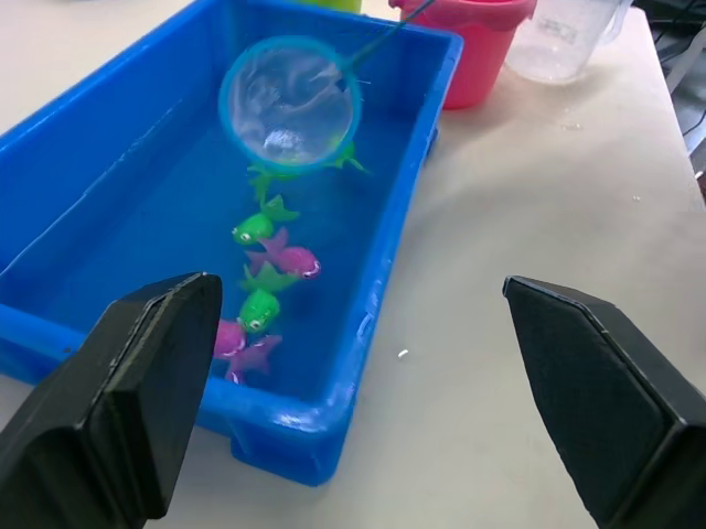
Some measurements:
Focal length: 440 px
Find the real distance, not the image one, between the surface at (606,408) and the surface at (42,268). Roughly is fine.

approximately 24 cm

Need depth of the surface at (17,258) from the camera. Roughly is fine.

approximately 20 cm

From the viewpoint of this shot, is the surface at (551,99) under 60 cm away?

yes

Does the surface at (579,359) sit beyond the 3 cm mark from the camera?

yes

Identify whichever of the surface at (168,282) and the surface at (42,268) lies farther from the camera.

the surface at (42,268)

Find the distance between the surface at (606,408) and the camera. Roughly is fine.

approximately 7 cm

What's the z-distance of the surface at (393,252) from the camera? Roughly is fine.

approximately 18 cm

